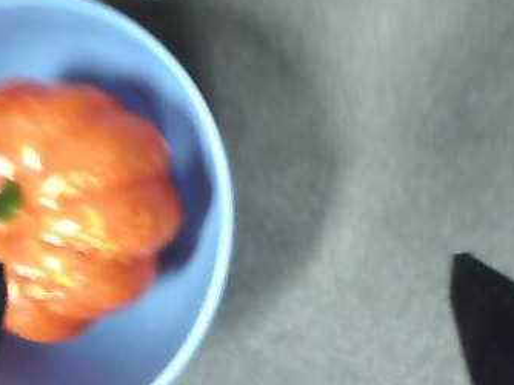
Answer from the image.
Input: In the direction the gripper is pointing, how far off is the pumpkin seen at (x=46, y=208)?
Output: about 0.071 m
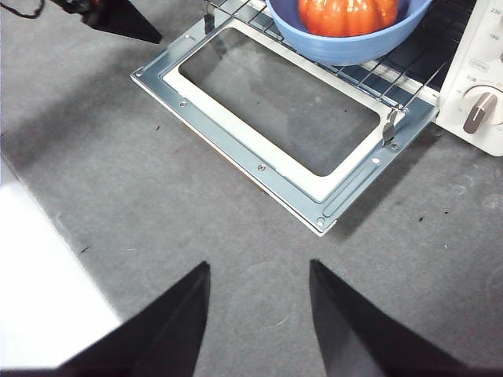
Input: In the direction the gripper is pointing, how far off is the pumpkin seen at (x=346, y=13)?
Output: about 0.207 m
